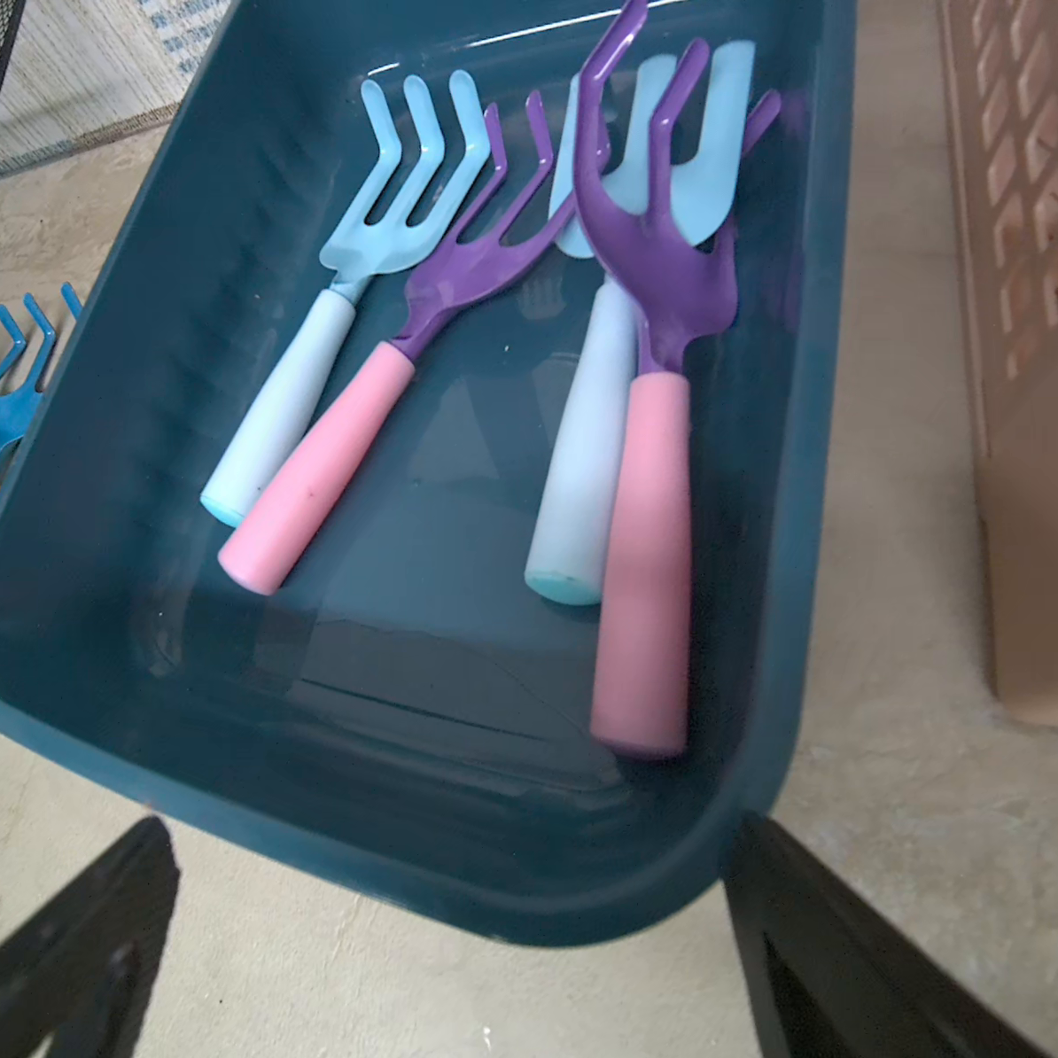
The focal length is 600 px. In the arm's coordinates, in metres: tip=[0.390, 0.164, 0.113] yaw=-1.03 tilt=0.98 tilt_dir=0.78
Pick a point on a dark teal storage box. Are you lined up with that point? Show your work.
Dark teal storage box: pixel (353, 721)
Going straight down, the gripper lands at: (493, 868)
Offset right in the picture ≈ -0.068 m
Offset up in the picture ≈ 0.040 m
Picture right, in the arm's axes = (cos(yaw), sin(yaw)) = (cos(-1.03), sin(-1.03)) = (0.515, -0.857)
Picture up, in the arm's axes = (-sin(yaw), cos(yaw)) = (0.857, 0.515)
Move = offset right × picture right + offset up × picture up = -0.068 × (0.515, -0.857) + 0.040 × (0.857, 0.515) = (-0.001, 0.079) m
New position = tip + move = (0.390, 0.164) + (-0.001, 0.079) = (0.389, 0.243) m
Distance to move = √((-0.001)² + 0.079²) = 0.079 m
Lined up (within 0.02 m)? 0.079 ≥ 0.02, so no
